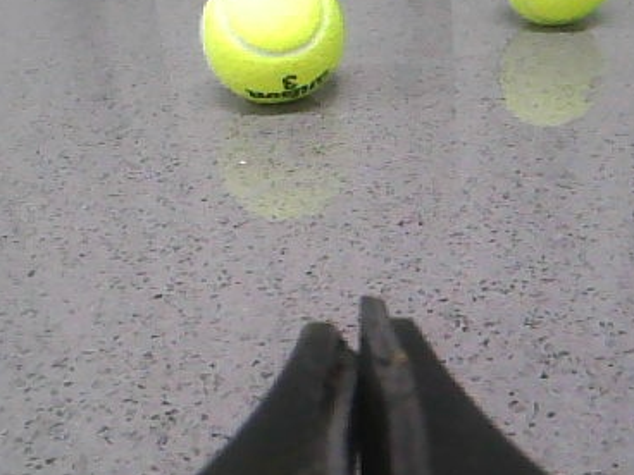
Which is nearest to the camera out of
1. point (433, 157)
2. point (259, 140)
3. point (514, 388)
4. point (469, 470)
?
point (469, 470)

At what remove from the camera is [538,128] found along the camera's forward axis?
0.369 meters

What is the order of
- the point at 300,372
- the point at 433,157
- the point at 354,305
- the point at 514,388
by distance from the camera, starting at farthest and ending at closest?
the point at 433,157 > the point at 354,305 > the point at 514,388 > the point at 300,372

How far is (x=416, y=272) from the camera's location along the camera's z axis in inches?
10.78

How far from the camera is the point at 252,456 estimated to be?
8.4 centimetres

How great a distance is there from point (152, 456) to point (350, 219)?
4.91 inches

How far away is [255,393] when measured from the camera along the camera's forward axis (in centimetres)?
22.8

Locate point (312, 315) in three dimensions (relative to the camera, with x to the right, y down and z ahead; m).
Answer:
(-0.001, 0.024, 0.258)

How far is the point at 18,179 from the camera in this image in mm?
358

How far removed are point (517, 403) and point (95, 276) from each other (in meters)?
0.146

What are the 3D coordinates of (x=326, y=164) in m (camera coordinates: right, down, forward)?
(0.004, -0.031, 0.351)

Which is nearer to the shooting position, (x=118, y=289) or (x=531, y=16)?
(x=118, y=289)

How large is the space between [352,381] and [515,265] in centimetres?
17.4

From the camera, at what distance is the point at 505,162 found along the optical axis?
1.116 ft

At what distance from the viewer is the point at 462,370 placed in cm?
23.0

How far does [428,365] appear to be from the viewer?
10.5 cm

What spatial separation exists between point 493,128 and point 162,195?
148 millimetres

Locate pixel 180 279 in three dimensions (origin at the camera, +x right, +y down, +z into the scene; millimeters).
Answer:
(-45, 14, 281)

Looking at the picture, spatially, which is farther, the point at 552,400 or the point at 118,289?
the point at 118,289

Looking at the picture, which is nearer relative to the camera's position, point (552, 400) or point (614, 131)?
point (552, 400)

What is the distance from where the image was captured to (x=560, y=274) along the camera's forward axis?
0.266 meters

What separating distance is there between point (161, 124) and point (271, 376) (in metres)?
0.202

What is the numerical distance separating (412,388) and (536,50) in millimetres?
401
